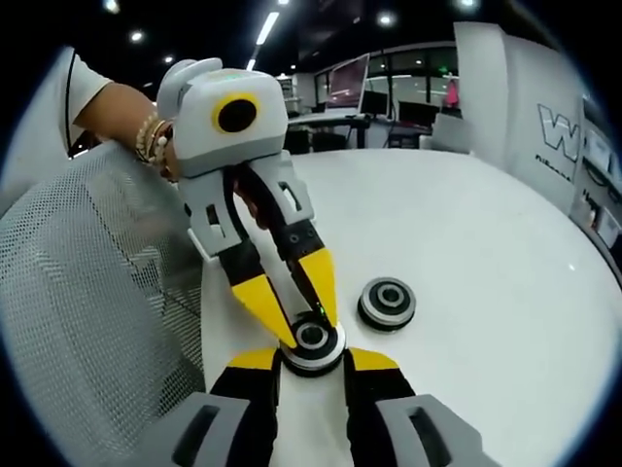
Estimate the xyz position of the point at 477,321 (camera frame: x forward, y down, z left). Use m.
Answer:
(0.124, 0.065, -0.138)

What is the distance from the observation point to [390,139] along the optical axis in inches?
63.27

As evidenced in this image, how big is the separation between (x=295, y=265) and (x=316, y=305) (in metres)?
0.029

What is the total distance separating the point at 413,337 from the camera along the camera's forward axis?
0.416ft

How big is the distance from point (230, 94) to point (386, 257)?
185 mm

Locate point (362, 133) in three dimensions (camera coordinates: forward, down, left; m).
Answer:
(0.681, -0.419, -0.180)

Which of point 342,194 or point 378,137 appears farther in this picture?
point 378,137

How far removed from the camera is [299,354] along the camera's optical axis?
10.9 centimetres

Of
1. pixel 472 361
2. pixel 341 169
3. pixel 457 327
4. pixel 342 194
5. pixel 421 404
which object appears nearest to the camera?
pixel 421 404

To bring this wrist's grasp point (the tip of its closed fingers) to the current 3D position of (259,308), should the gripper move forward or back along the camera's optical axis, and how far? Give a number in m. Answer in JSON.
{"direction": "back", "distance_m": 0.020}

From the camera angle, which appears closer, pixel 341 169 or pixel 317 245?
pixel 317 245

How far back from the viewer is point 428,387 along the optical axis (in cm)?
9.5

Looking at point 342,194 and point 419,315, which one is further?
point 342,194

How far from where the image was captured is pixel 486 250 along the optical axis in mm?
189

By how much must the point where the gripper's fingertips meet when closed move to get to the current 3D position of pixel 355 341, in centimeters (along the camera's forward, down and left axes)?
(0.5, 0.5, -2.5)

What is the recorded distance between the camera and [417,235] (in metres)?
0.218

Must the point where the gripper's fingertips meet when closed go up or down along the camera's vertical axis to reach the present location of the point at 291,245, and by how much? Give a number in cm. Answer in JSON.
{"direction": "up", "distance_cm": 6.1}

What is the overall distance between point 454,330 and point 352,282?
9.8 centimetres

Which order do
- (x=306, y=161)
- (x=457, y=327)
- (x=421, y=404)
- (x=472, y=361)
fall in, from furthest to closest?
(x=306, y=161) → (x=457, y=327) → (x=472, y=361) → (x=421, y=404)

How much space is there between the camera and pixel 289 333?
10.8 centimetres

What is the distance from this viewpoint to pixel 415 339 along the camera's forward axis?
0.125 metres

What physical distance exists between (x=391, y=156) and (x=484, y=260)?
0.424 metres

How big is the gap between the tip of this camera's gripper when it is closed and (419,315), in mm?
80

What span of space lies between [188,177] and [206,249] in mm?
47

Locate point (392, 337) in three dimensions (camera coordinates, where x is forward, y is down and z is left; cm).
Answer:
(13.0, 6.6, -5.6)

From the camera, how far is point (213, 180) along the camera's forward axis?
11.1cm
